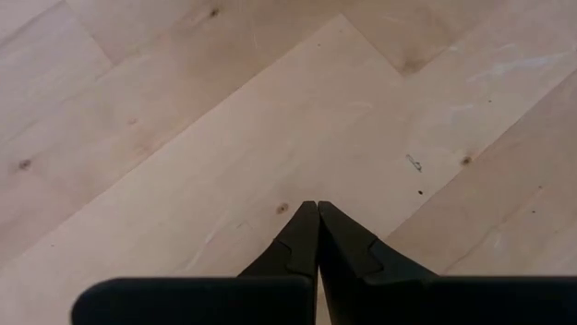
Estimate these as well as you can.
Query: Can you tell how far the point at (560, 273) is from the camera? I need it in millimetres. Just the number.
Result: 124
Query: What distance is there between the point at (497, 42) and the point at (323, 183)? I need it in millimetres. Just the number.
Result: 111
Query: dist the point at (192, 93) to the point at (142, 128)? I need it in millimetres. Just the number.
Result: 28
